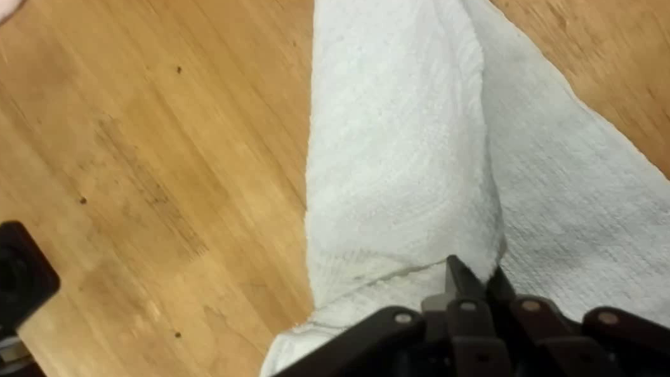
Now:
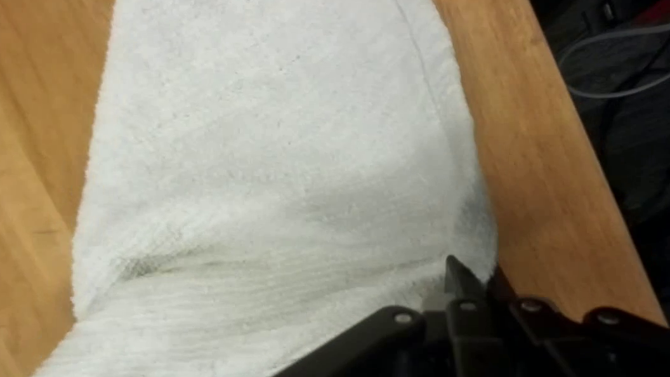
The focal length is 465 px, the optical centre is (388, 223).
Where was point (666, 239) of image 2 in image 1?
out of view
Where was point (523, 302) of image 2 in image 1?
on the gripper
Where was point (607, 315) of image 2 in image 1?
on the gripper
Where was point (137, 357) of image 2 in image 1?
out of view
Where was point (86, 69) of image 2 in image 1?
hidden
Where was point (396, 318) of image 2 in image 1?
on the gripper
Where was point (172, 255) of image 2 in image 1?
hidden
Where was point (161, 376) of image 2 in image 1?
out of view
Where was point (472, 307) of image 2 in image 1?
on the gripper
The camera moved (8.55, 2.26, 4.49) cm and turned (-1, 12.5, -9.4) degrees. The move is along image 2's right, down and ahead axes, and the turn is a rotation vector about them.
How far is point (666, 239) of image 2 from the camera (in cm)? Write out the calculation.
In image 1: out of view, so can't triangulate
Estimated depth ≈ 100.5 cm
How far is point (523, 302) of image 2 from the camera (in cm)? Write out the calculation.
In image 1: it moves with the camera, so can't triangulate
Estimated depth ≈ 13.0 cm
